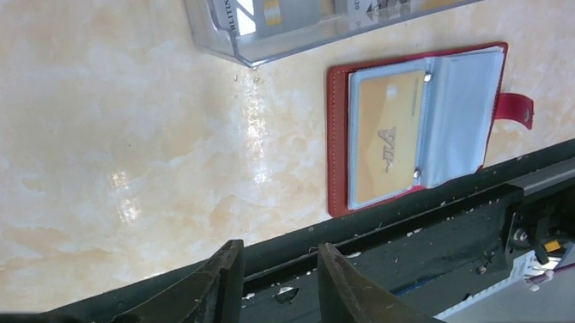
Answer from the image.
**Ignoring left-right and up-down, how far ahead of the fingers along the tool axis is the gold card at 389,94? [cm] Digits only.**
12.8

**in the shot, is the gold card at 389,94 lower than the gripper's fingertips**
No.

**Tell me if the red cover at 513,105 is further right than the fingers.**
Yes.

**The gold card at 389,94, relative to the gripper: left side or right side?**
right

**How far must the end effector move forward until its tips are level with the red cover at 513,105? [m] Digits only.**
0.166

